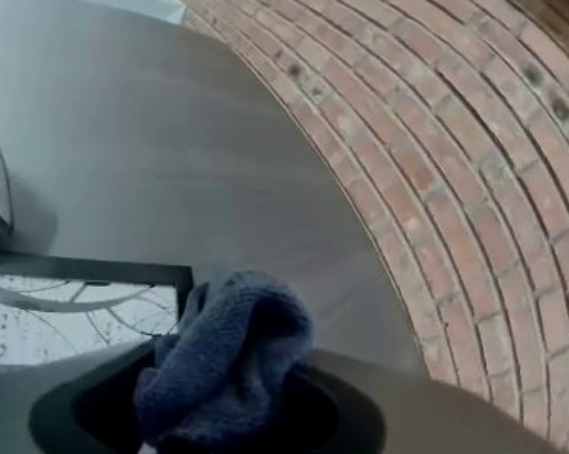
[request] Along the viewing direction, how far away is point (124, 226)? In mm, please.
[reply] 158
[request] Camera distance of the bunched blue cloth at (229, 351)? In mm, please.
[reply] 64
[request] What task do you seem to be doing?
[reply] Wiping something with a cloth
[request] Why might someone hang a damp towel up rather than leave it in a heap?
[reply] So it dries faster and doesn't smell musty
[request] What depth would a depth sensor at the camera report for point (238, 252)? In mm, please.
[reply] 233
[request] Do you think point (351, 130) or point (25, 52) is closer to the camera?
[reply] point (25, 52)
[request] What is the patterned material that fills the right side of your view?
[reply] Reddish bricks
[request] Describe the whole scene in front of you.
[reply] A dark gripper at the bottom holds a bunched blue cloth near a smooth grey surface. On the left is a dark-framed panel with a pale, dark-lined pattern inside, and part of another object shows at the left edge. Reddish brickwork curves down the right side of the view.
